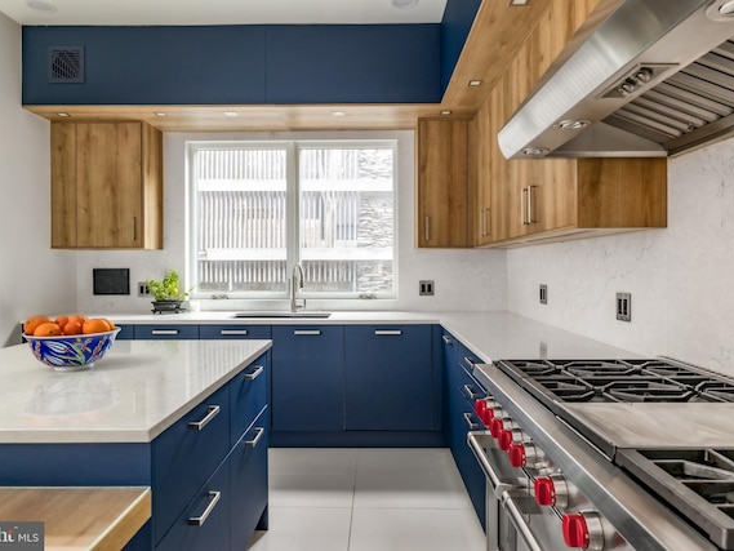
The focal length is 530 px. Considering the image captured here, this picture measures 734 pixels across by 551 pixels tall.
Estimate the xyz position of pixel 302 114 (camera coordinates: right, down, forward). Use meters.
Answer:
(-0.44, -1.11, 3.61)

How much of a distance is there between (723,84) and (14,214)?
3778 millimetres

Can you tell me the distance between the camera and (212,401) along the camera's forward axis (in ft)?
5.38

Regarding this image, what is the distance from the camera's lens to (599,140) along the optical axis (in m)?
1.73

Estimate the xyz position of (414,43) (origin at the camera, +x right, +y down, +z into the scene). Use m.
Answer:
(0.31, -1.52, 3.43)

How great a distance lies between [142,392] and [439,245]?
2560mm

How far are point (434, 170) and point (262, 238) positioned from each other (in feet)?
4.73

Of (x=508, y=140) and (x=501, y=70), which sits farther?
(x=501, y=70)

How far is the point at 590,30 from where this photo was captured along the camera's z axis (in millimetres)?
1620

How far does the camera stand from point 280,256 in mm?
4142

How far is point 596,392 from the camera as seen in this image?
134 cm

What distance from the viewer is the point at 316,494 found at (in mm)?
2809

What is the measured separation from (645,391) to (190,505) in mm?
1254

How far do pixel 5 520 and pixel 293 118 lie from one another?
313 cm

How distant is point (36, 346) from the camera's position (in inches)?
66.2

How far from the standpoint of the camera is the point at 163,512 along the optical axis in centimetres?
126

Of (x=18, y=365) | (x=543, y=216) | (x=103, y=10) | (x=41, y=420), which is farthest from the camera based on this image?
(x=103, y=10)

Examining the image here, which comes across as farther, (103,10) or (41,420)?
(103,10)

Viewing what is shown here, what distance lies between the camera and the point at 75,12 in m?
3.30

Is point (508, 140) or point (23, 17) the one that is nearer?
point (508, 140)

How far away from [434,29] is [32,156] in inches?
111

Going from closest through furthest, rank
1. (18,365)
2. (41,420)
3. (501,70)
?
(41,420) < (18,365) < (501,70)

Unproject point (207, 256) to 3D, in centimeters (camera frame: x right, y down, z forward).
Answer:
(-127, -15, 418)
